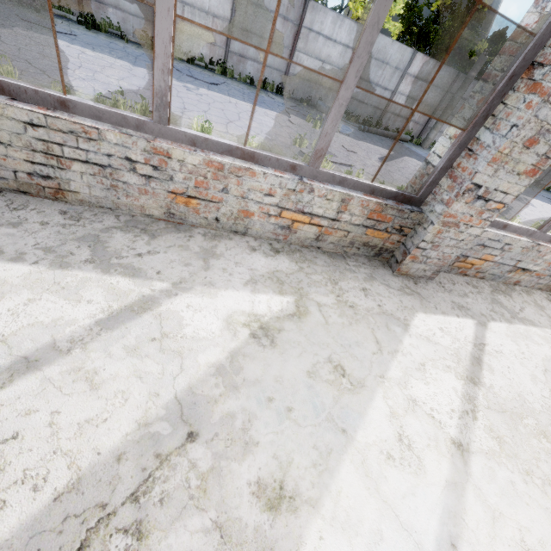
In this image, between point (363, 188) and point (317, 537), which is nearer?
point (317, 537)

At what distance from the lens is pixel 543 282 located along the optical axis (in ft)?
13.3

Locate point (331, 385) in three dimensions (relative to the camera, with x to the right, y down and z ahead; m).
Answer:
(0.39, 0.76, 1.92)

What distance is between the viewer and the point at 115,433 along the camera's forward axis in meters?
1.35

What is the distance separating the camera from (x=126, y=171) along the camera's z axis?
2.21 meters

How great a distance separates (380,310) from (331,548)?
1814 millimetres

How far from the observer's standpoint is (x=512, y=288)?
393 cm

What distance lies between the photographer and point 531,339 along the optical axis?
3.15m

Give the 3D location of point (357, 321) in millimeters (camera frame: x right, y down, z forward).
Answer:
(730, 409, 2447)

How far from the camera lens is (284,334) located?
2092mm

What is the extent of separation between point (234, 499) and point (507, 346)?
310 centimetres

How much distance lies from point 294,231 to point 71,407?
7.24ft

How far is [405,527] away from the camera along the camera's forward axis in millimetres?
1459

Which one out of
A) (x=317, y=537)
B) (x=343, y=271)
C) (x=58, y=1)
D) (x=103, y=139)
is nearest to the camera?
(x=317, y=537)

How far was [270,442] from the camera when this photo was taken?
154cm

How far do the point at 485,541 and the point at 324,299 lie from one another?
69.3 inches

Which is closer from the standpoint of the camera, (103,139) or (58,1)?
(103,139)

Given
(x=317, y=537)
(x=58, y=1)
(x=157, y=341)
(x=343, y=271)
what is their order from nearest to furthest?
(x=317, y=537)
(x=157, y=341)
(x=343, y=271)
(x=58, y=1)

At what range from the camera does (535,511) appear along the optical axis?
1.74 metres

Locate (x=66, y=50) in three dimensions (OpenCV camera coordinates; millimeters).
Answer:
(-6548, -7061, 8641)

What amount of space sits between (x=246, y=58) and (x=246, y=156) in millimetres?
14688

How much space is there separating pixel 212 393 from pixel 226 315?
58 centimetres

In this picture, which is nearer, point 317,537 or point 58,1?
point 317,537
